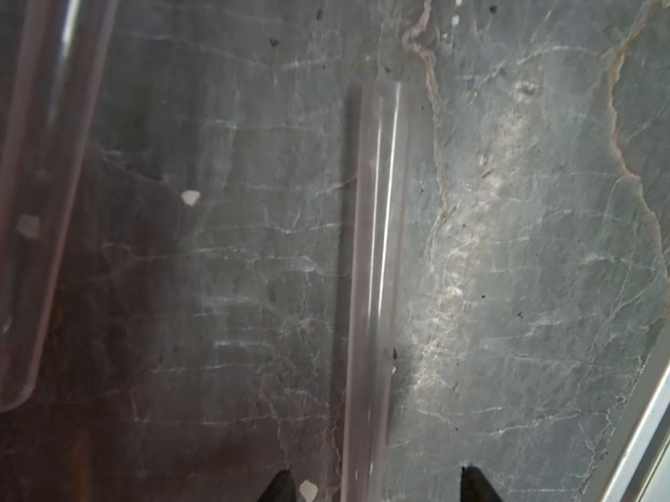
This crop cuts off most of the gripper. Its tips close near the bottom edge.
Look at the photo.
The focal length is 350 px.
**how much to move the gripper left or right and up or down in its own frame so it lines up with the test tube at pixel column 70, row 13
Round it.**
8 cm left, then 11 cm up

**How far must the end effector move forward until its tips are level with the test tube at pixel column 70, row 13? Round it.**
5 cm

